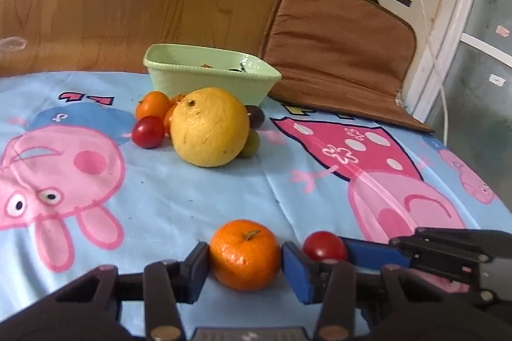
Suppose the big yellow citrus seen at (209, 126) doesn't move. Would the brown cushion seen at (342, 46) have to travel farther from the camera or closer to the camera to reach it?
closer
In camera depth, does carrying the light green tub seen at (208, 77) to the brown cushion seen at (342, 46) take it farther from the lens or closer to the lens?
farther
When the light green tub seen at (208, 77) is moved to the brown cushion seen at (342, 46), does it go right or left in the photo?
right
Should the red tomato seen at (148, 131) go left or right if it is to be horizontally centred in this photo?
right
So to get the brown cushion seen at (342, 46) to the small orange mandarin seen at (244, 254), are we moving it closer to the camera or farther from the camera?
closer
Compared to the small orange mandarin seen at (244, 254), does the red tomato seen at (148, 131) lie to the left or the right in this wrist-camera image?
left
